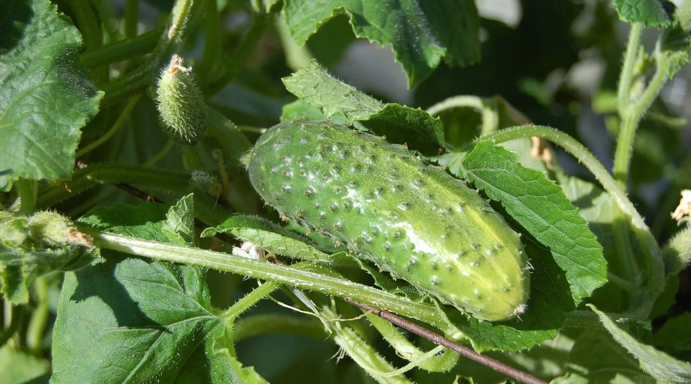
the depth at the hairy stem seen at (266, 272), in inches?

Roughly 11.1 in.

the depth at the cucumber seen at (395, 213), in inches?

Roughly 10.7 in.

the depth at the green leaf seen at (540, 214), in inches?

Roughly 11.1 in.

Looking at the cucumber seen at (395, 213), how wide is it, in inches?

Close to 1.5 in.

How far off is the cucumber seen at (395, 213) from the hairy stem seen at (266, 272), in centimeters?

Close to 4.9 cm.

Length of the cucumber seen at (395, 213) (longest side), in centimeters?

Maybe 10.1 cm.

